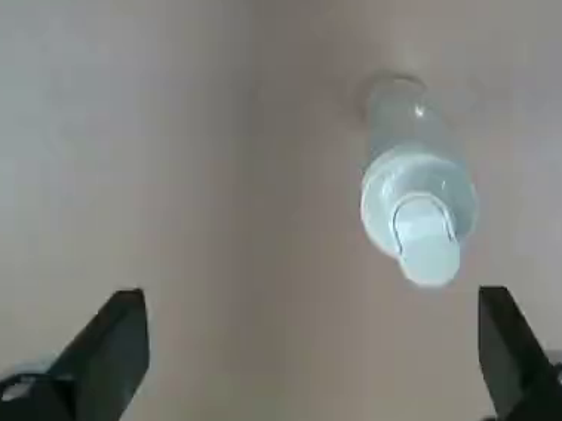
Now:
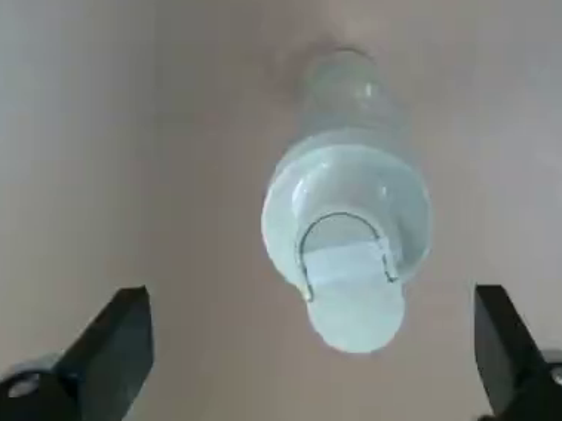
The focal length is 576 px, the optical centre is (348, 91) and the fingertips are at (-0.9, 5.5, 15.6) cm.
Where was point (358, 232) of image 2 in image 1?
[429, 209]
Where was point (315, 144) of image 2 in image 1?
[394, 153]
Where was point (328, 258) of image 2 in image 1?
[411, 225]
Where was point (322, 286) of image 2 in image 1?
[409, 242]
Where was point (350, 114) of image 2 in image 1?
[411, 130]
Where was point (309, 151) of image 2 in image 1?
[390, 158]
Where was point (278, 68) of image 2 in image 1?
[345, 95]
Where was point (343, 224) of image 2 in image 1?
[419, 204]
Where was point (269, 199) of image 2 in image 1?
[365, 193]
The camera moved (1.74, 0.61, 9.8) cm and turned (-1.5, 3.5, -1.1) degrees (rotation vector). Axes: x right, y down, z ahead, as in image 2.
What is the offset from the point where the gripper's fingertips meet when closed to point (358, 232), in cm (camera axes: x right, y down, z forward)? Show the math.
In image 1: (429, 209)
Lens distortion: small
With the camera's turn undone = (429, 209) rotated by (1.5, -3.5, 1.1) degrees = (391, 194)
Shift in y = 194 - 232 = -38 px
Pixels from centre = 194 - 91 = 103 px
Depth = (focal length × move down - pixels from centre × move ahead) / shift = (576 × 0.61 - 103 × 9.8) / (-38) = (351.36 - 1009.4) / (-38) = -658.04 / (-38) = 17.3 cm
Right of the camera = (x - centre x) × depth / focal length = (358 - 348) × 17.3 / 576 = 0.3 cm
Down from the camera = (y - centre y) × depth / focal length = (232 - 91) × 17.3 / 576 = 4.2 cm
Offset = (right, down, depth) - fingertips = (0.3, 4.2, 17.3) - (-0.9, 5.5, 15.6) = (1.2, -1.3, 1.7) cm
Between the fingers? no
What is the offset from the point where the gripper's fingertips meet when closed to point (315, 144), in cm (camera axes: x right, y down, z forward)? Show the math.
In image 1: (394, 153)
Lens distortion: small
With the camera's turn undone = (394, 153) rotated by (1.5, -3.5, 1.1) degrees = (358, 138)
Shift in x = 358 - 315 = 43 px
Pixels from centre = 358 - 348 = 10 px
Depth = (focal length × move right - pixels from centre × move ahead) / shift = (576 × 1.74 - 10 × 9.8) / 43 = (1002.24 - 98) / 43 = 904.24 / 43 = 21.0 cm
Right of the camera = (x - centre x) × depth / focal length = (315 - 348) × 21.0 / 576 = -1.2 cm
Down from the camera = (y - centre y) × depth / focal length = (144 - 91) × 21.0 / 576 = 1.9 cm
Offset = (right, down, depth) - fingertips = (-1.2, 1.9, 21.0) - (-0.9, 5.5, 15.6) = (-0.3, -3.6, 5.4) cm
Between the fingers? no
